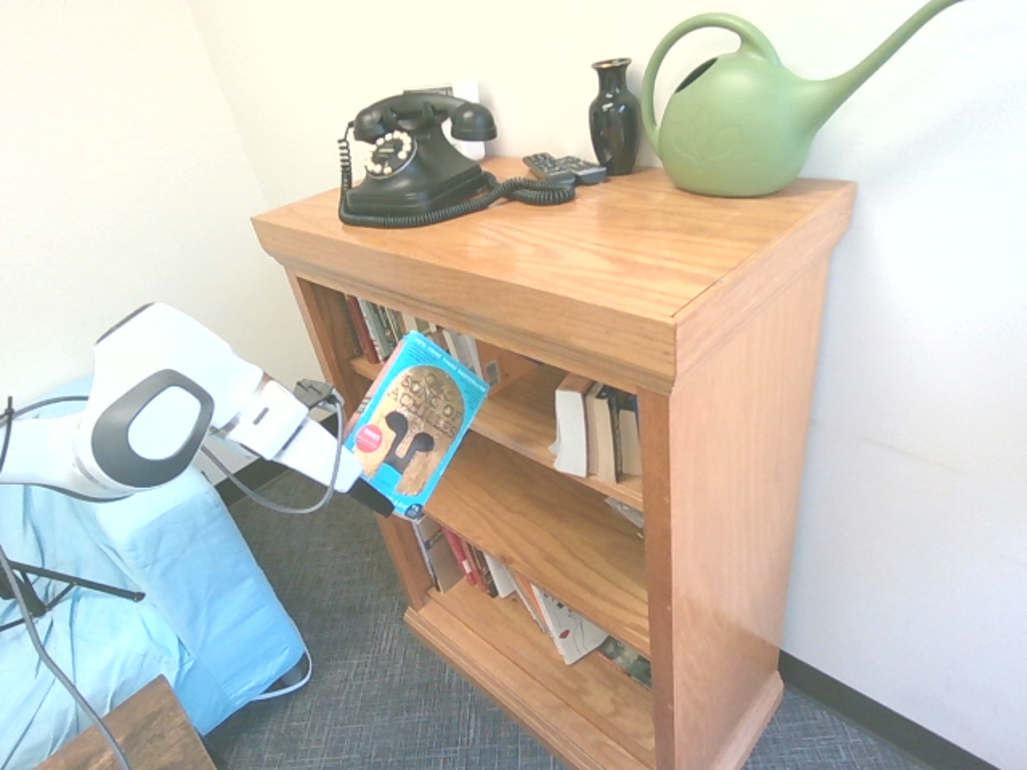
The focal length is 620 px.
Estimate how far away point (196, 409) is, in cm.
58.3
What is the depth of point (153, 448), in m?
0.55
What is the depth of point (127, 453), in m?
0.54
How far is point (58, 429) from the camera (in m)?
0.61
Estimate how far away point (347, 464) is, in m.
0.64
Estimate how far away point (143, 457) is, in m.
0.55
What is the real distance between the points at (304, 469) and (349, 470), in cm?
4.5
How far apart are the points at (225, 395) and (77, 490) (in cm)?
16.7
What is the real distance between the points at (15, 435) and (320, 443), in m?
0.27
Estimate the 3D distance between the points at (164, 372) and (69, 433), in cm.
11.1
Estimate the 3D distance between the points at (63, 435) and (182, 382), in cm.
13.8
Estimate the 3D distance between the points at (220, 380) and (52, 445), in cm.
16.7
